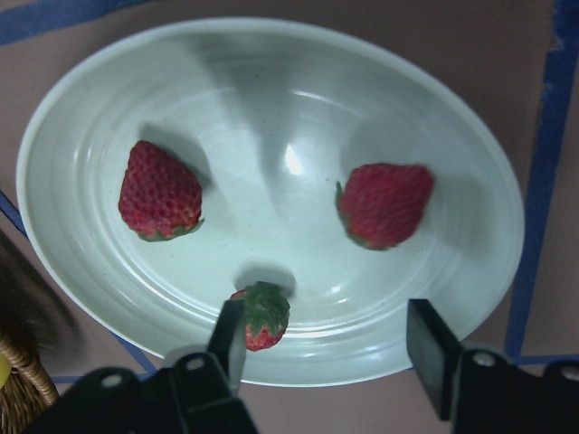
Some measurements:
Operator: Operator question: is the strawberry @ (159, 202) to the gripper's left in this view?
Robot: Yes.
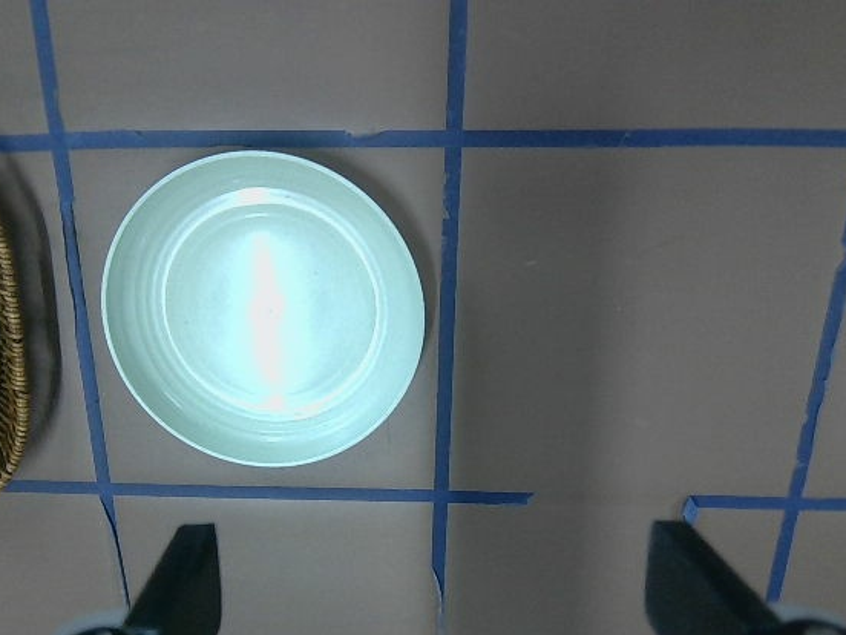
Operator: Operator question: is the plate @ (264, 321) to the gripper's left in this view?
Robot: Yes.
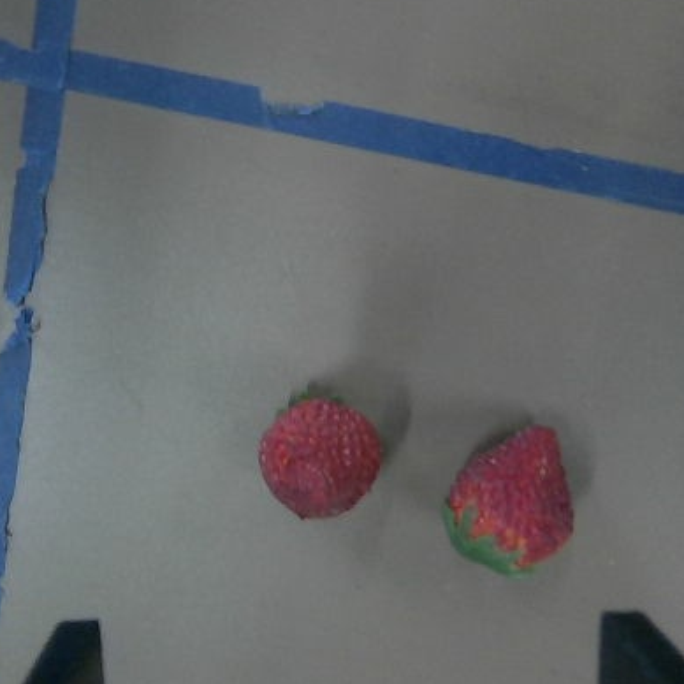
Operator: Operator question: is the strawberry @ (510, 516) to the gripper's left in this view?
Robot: No.
